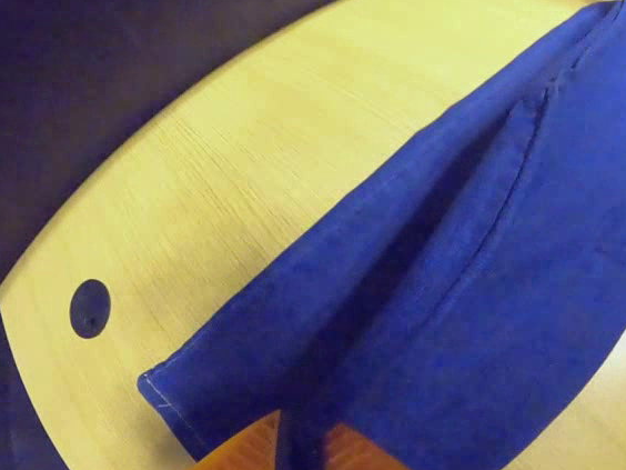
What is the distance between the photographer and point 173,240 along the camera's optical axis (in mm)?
258

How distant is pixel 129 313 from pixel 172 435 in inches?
4.37

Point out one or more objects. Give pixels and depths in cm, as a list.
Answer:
- jeans (478, 229): 19.6 cm
- cuffs (212, 396): 20.1 cm

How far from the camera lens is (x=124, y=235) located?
272 mm

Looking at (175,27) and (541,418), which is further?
(175,27)

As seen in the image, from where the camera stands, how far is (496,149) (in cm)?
21.2

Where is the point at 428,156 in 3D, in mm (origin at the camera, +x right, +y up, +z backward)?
(79, 62, -229)

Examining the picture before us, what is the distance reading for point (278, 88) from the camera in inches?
11.45

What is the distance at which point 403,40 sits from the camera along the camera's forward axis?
285 mm

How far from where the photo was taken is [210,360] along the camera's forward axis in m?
0.211

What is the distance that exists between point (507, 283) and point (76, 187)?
386mm

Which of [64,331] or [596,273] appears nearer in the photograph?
[596,273]

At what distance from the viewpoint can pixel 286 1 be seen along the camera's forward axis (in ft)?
0.922

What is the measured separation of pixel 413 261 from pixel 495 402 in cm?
10.5

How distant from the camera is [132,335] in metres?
0.237

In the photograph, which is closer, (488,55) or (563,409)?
(563,409)

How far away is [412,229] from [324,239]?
0.182 ft

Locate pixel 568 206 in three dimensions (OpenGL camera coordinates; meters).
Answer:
(0.164, 0.024, -0.184)
